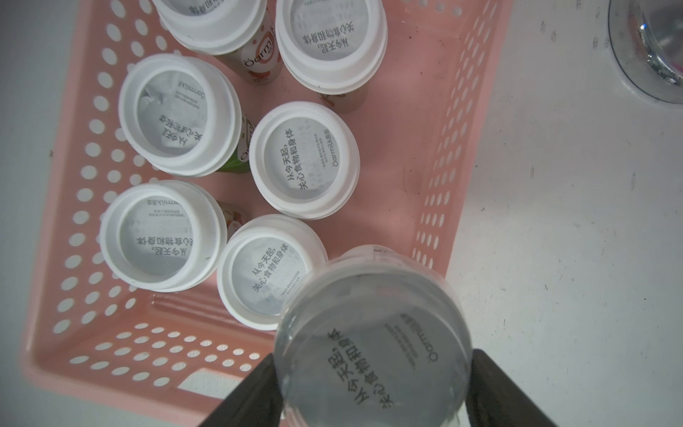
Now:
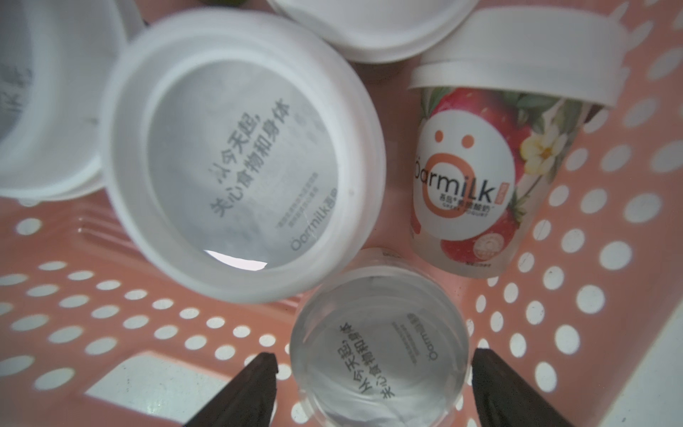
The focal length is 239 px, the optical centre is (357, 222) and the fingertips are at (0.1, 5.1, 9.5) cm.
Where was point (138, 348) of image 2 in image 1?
[198, 366]
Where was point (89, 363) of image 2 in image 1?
[175, 374]
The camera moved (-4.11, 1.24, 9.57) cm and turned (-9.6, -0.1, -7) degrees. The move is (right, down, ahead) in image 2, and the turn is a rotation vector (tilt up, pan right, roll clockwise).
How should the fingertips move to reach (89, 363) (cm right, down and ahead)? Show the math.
Match in image 1: (175, 374)
Lens distortion: small
Corrected for the turn = (175, 374) rotated by (9.6, 0.1, 7) degrees = (176, 302)
Shift in x = 176 - 89 = 87 px
Pixels from centre = 176 - 357 = -181 px
Depth = (focal length * move right - pixels from centre * move ahead) / shift = (239 * (-4.11) - (-181) * 9.57) / 87 = (-982.29 - (-1732.17)) / 87 = 749.88 / 87 = 8.6 cm
Right of the camera ~ -9.7 cm
Down from the camera ~ 4.7 cm
From the fingertips = (right, down, depth) - fingertips = (-9.7, 4.7, 8.6) - (0.1, 5.1, 9.5) = (-9.8, -0.4, -0.9) cm
Is that point where the fingertips would close? no
